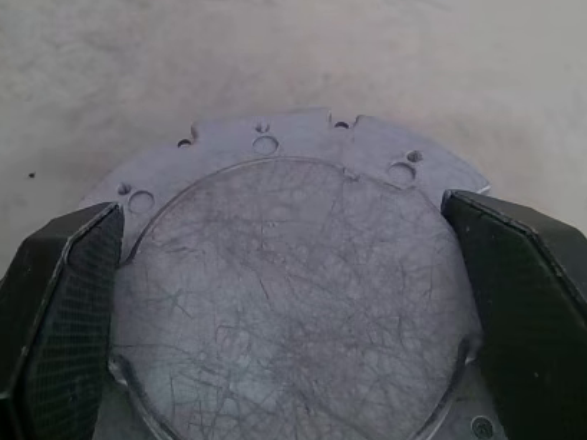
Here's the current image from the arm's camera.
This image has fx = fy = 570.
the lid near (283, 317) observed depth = 91 mm.
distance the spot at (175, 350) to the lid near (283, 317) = 18 mm.
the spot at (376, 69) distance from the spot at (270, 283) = 87 mm.
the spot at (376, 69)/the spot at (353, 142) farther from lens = The spot at (376, 69).
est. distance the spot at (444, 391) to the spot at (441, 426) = 5 mm.
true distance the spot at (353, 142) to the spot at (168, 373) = 57 mm.
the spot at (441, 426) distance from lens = 86 mm.
